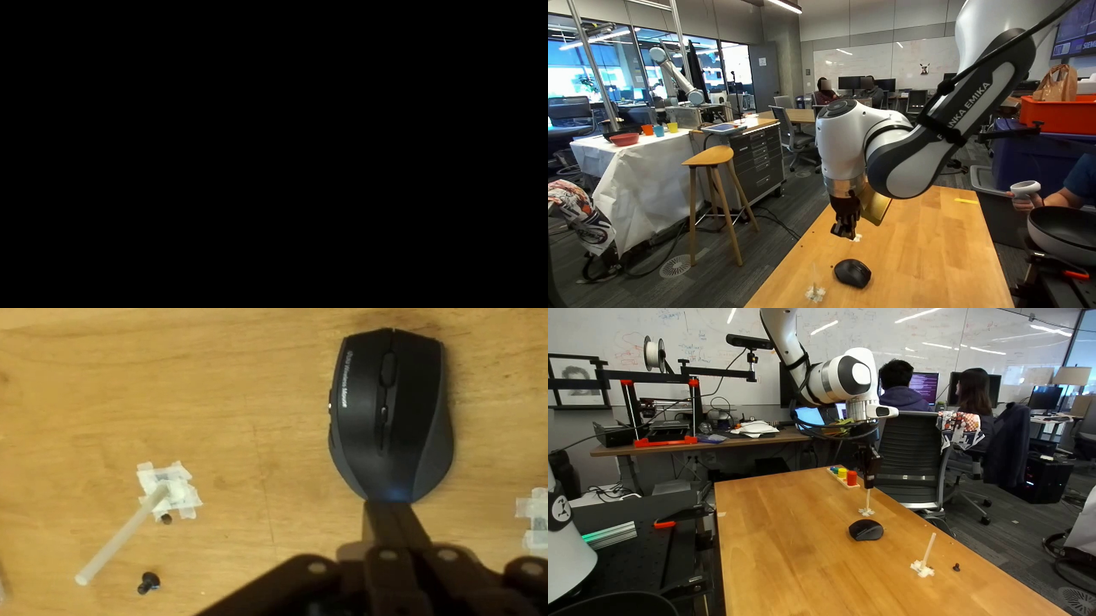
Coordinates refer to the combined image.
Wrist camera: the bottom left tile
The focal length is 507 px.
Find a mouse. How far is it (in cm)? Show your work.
Pixel: (389, 399)
Edges: (330, 417), (450, 415)
Size in pixels = √((450 - 330)² + (417 - 415)²) = 120 px
True size ≈ 6.5 cm
Depth = focal length × true size / size in pixels = 507 × 6.5 / 120 = 27.5 cm
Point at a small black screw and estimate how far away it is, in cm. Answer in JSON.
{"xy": [150, 582], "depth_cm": 39.7}
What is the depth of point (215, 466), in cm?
34.8
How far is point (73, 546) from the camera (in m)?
0.413
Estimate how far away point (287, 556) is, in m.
0.359
